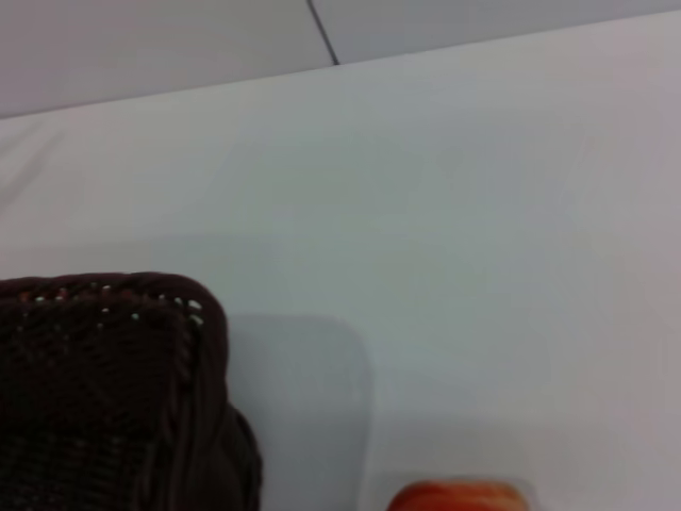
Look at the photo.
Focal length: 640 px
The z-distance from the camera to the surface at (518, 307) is 292mm.
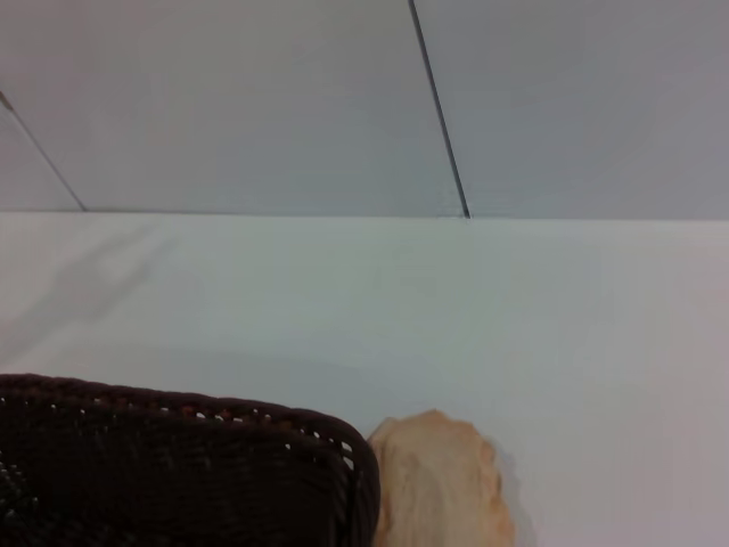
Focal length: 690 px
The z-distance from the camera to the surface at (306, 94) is 471mm.
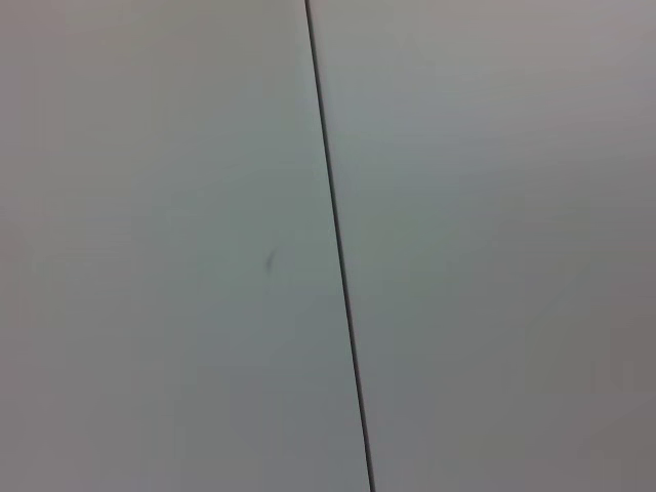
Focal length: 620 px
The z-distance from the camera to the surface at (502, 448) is 388mm.
